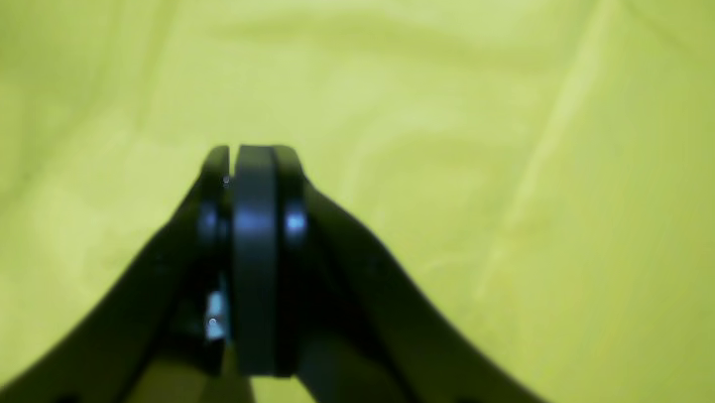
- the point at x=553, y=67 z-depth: 11.3 inches
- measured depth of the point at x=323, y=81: 9.0 inches
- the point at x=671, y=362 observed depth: 12.0 inches
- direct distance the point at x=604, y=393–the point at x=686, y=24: 8.3 inches
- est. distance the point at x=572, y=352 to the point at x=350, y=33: 7.0 inches
